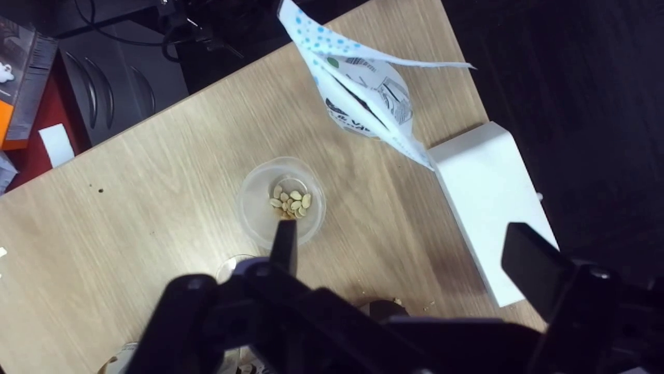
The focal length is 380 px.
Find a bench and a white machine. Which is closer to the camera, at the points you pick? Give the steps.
Bench: at (156, 177), depth: about 46.6 cm
White machine: at (490, 208), depth: about 38.0 cm
Compare the depths: 38.0 < 46.6
Closer to the camera: white machine
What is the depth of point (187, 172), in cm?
46.1
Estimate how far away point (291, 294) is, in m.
0.100
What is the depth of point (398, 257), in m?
0.462
